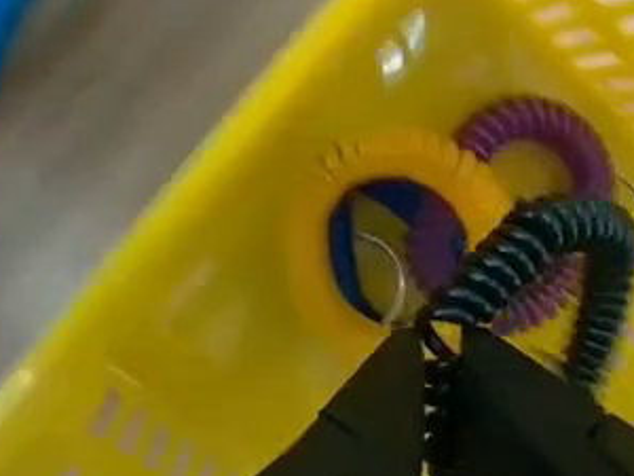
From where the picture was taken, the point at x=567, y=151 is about 14.4 cm away.
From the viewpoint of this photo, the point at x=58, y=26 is 14.9 cm away.
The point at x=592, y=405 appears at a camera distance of 7.6 cm.
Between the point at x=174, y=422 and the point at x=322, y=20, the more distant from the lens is the point at x=174, y=422.
